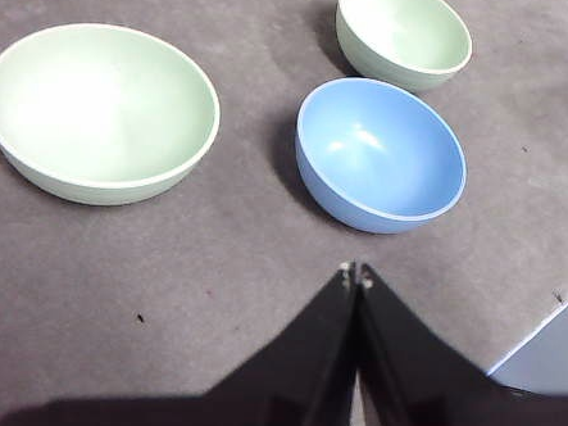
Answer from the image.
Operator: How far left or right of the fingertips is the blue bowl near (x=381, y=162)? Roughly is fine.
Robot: right 22 millimetres
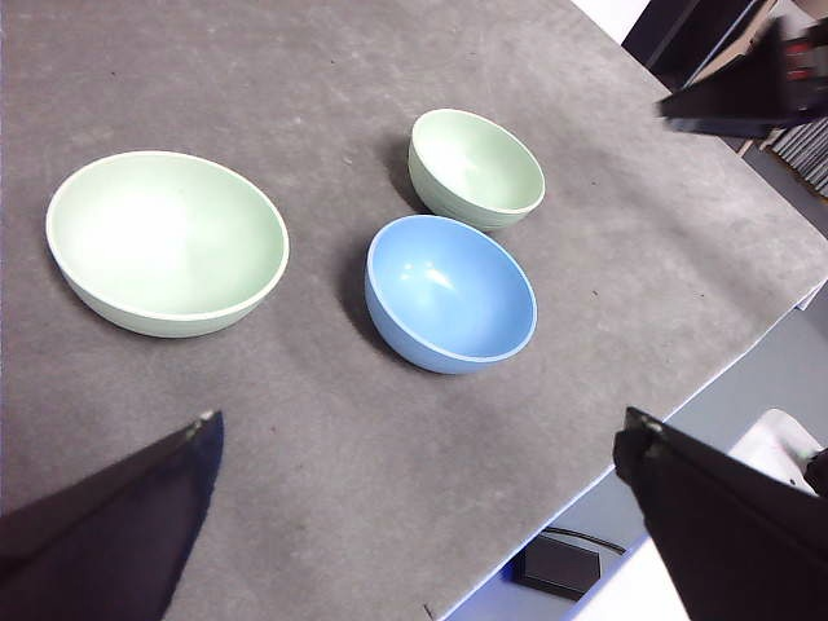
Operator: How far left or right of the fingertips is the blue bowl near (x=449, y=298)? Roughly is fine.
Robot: right 22 millimetres
